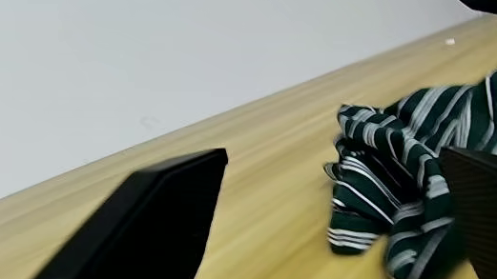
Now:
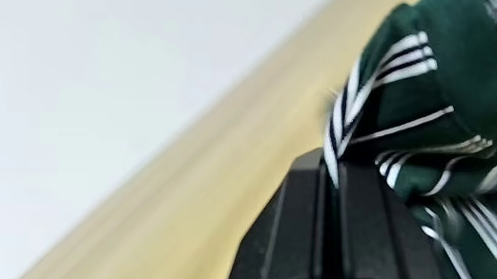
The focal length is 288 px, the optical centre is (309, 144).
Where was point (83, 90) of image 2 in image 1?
[135, 69]
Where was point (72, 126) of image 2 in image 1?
[113, 93]
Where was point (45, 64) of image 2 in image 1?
[115, 39]
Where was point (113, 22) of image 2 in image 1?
[180, 27]
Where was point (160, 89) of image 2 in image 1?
[196, 90]
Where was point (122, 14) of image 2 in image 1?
[190, 24]
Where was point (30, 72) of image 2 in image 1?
[100, 41]
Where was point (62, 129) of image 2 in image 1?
[104, 94]
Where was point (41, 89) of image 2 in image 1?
[103, 56]
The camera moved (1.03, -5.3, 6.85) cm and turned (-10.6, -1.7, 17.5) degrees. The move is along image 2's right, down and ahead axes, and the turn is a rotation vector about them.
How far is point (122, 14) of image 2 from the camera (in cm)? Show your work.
Match in image 1: (190, 24)
Lens distortion: small
Without the rotation = (190, 24) rotated by (10.6, 1.7, -17.5) degrees = (149, 4)
Parallax in x = 149 - 122 = 27 px
Pixels from centre = 149 - 309 = -160 px
Depth = (focal length * move right - pixels from centre * move ahead) / parallax = (288 * 1.03 - (-160) * 6.85) / 27 = (296.64 - (-1096)) / 27 = 1392.64 / 27 = 51.6 cm
